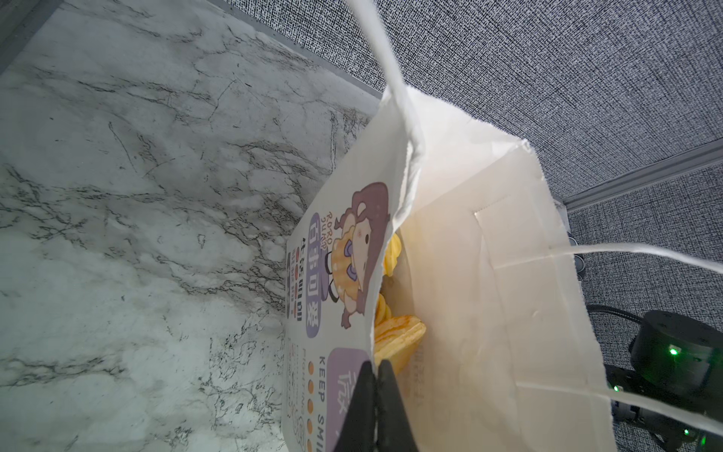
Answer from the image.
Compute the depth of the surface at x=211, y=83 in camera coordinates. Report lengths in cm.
34.0 centimetres
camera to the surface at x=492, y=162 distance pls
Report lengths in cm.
16.6 centimetres
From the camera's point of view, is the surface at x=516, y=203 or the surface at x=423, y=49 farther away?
the surface at x=423, y=49
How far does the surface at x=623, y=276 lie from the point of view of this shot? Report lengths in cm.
67.8 centimetres
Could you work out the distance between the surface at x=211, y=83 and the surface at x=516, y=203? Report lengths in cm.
39.5 centimetres
